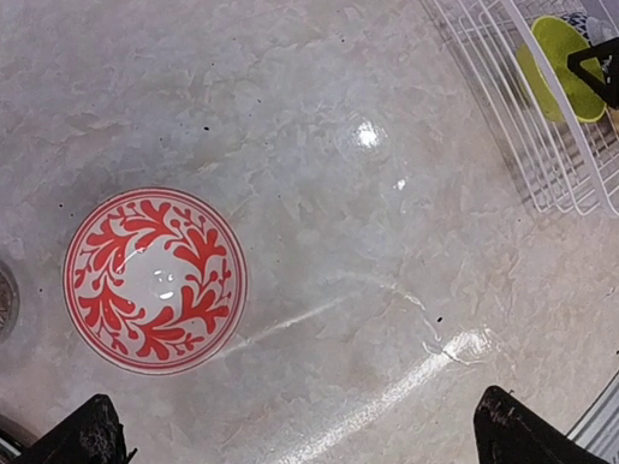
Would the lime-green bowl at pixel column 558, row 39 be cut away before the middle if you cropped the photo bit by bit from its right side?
yes
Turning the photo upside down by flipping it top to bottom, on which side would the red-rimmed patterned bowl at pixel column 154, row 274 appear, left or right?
left
